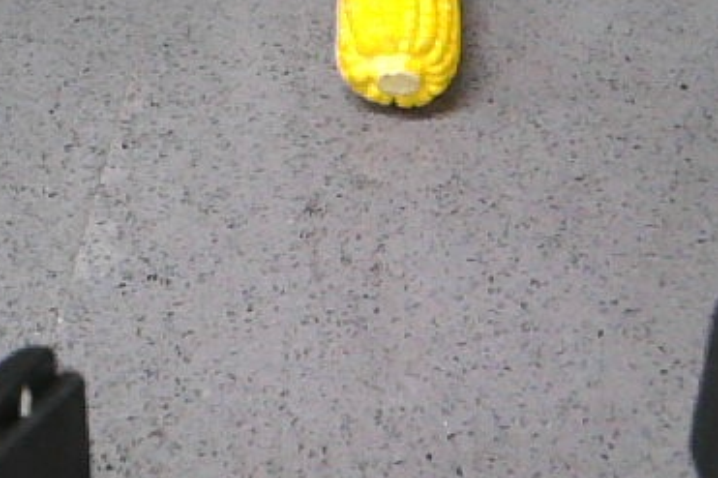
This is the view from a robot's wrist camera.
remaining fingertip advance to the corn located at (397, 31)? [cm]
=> 26.6 centimeters.
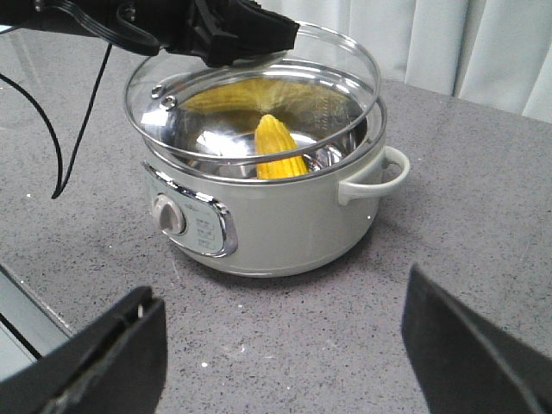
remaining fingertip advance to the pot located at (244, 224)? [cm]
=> 22.5 centimeters.
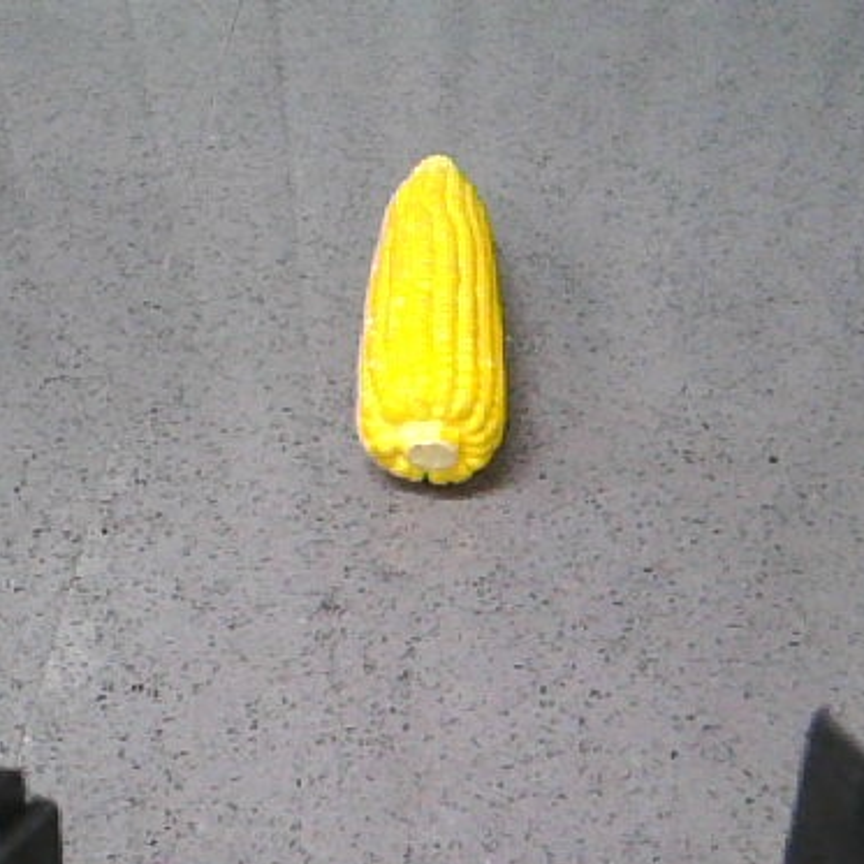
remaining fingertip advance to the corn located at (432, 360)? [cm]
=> 27.6 centimeters.
